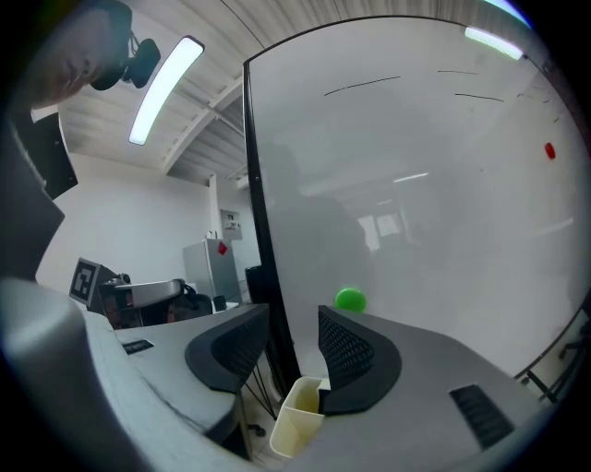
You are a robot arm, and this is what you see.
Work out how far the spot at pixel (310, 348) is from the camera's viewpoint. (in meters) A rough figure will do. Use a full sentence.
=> The estimated depth of the spot at pixel (310, 348) from the camera is 0.18 m.
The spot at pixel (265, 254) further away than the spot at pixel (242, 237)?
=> No
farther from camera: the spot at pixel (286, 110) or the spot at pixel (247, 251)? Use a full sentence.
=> For the spot at pixel (286, 110) versus the spot at pixel (247, 251), the deeper object is the spot at pixel (247, 251).
